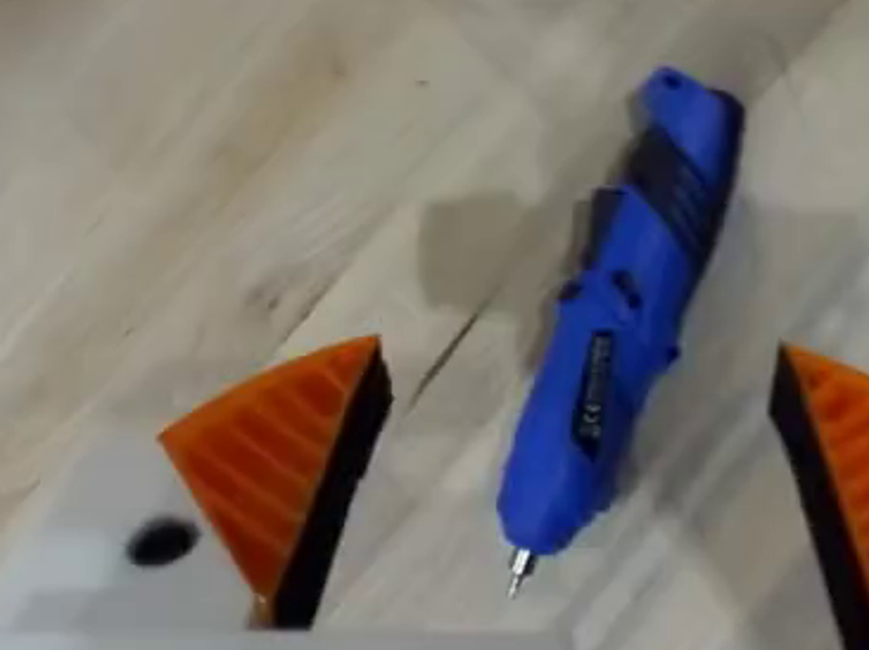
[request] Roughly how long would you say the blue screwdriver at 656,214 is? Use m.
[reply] about 0.206 meters
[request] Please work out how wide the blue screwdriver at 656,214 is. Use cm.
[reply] about 5.1 centimeters
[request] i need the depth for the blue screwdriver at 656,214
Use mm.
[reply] about 353 millimeters
